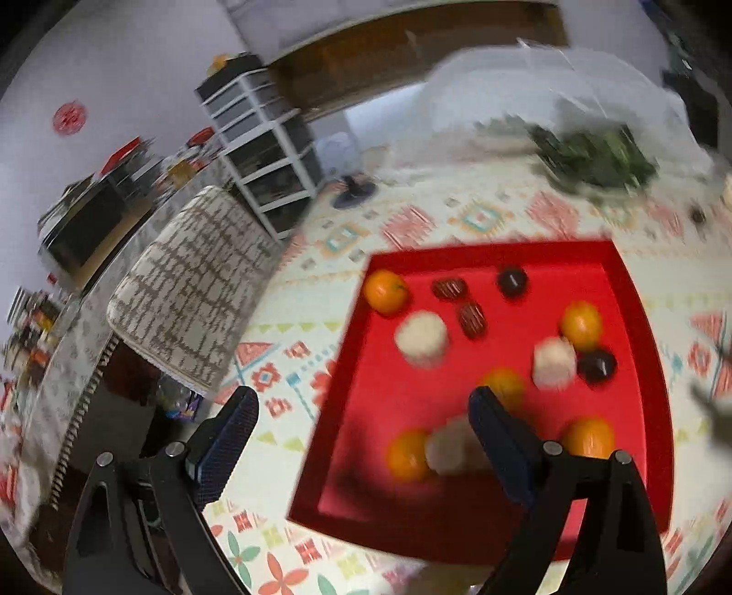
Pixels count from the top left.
| the spot at (277, 465) distance from viewpoint | 195 mm |
| depth order the spot at (182, 292) vs the spot at (459, 367) - farther | the spot at (182, 292) |
| depth at the spot at (509, 389) | 144 mm |
